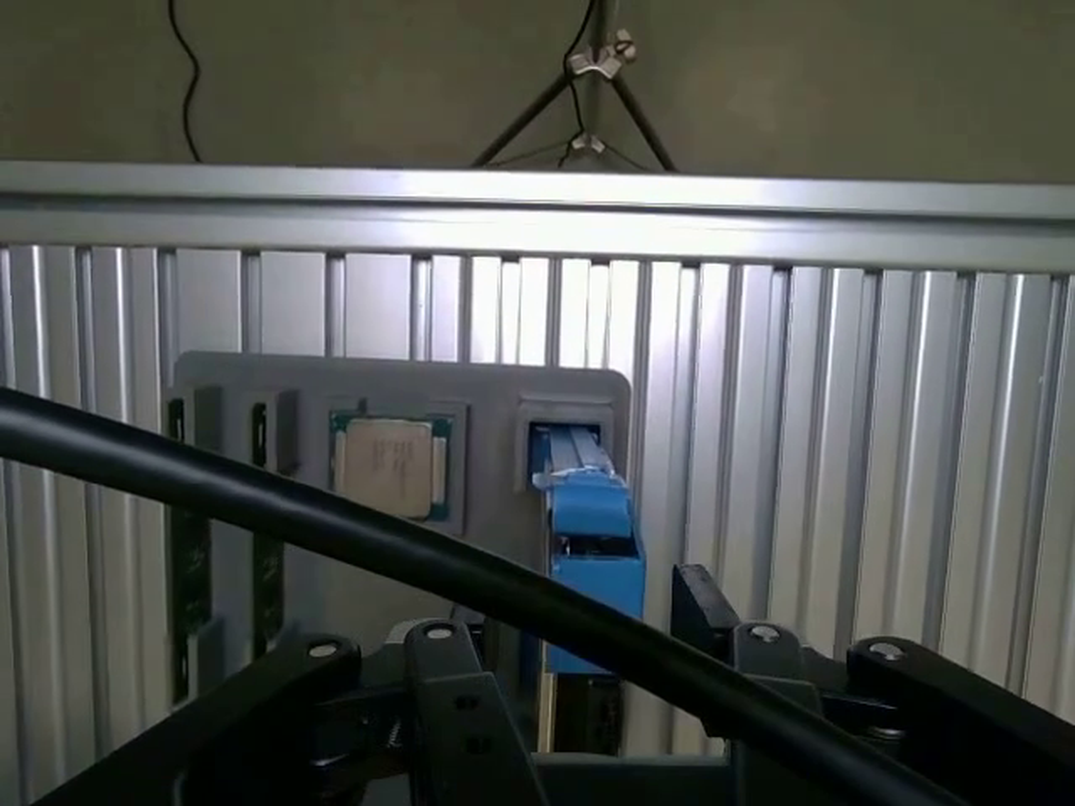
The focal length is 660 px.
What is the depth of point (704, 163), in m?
1.147
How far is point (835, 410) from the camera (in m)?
0.297
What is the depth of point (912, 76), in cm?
114.2
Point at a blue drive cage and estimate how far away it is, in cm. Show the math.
Location: (595, 546)
Endpoints: (548, 528), (632, 513)
Span in pixels = √((632 − 548)² + (528 − 513)²) = 85 px
Real span ≈ 1.8 cm
Depth = focal length × real span ÷ span in pixels = 660 × 1.8 ÷ 85 = 14.0 cm
